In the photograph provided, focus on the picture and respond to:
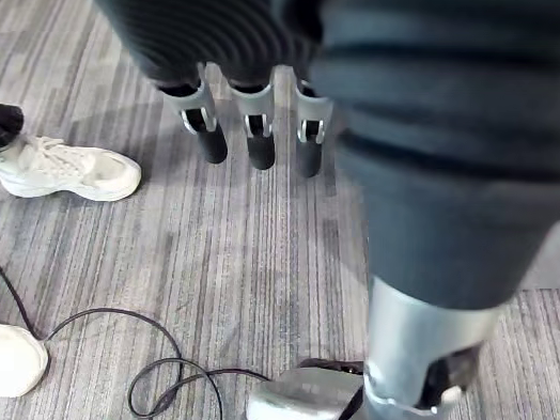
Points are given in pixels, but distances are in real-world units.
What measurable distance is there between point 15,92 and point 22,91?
1.7 centimetres

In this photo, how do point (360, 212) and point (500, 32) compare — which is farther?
point (360, 212)

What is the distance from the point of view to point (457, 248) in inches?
3.17

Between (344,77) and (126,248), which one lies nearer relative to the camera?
(344,77)

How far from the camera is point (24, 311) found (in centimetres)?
53.3

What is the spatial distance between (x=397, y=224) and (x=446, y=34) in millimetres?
39

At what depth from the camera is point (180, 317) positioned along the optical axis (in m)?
0.550

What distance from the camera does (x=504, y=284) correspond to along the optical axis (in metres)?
0.085

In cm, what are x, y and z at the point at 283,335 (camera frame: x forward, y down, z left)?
(52.1, 20.5, -0.6)

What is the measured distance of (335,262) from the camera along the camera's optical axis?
0.561 m

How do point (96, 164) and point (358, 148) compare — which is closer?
point (358, 148)

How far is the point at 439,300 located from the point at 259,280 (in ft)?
1.610

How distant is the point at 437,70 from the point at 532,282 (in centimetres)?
58.5

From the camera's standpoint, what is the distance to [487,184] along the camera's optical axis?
7.1 cm

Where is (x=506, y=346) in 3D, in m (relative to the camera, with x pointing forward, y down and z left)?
(0.471, 0.216, -0.357)

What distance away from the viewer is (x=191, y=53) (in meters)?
0.133

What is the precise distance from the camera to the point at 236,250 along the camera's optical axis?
0.591 m

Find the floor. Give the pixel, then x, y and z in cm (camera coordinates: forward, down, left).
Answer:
(280,268), at (56.8, 10.4, -0.1)
